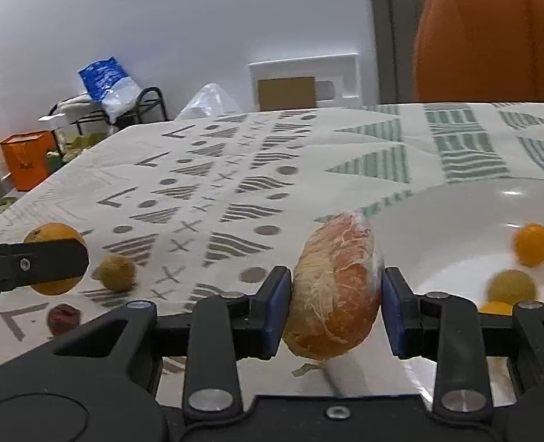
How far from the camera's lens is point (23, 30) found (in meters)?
1.972

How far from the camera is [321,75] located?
65.81 inches

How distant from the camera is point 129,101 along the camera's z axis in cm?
184.4

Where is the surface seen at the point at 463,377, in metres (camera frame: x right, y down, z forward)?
(0.030, 0.026, 0.062)

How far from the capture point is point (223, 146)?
48.7 cm

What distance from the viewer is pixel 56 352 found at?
0.073 metres

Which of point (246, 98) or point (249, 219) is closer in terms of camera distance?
point (249, 219)

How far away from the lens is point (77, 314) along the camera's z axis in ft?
0.864

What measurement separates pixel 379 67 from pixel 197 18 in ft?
2.671

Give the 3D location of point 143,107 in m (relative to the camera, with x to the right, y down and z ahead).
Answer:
(-0.608, -0.510, 1.893)

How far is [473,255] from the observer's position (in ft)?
0.792

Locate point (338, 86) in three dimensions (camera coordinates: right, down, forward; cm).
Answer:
(26.2, -54.7, 167.6)

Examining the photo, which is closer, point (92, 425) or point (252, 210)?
point (92, 425)

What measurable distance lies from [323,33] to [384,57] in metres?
0.264

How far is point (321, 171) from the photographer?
0.386m

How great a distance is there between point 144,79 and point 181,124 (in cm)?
153.7

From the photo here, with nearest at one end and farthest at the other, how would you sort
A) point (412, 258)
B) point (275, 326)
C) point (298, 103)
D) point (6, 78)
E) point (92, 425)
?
point (92, 425) < point (275, 326) < point (412, 258) < point (298, 103) < point (6, 78)

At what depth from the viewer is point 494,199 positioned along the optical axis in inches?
9.70

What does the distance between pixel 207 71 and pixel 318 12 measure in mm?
570

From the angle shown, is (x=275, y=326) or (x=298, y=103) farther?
(x=298, y=103)

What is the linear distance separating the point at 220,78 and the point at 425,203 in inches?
67.93

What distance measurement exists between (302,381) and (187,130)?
16.70 inches

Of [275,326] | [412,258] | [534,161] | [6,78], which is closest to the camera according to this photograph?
[275,326]
